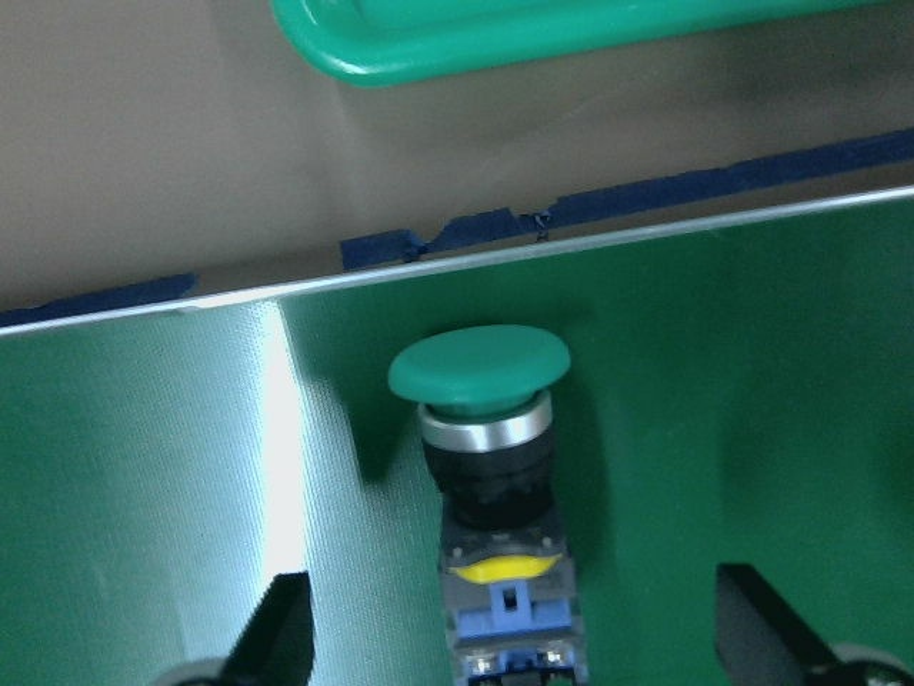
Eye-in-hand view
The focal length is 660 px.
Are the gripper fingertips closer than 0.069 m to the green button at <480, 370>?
yes
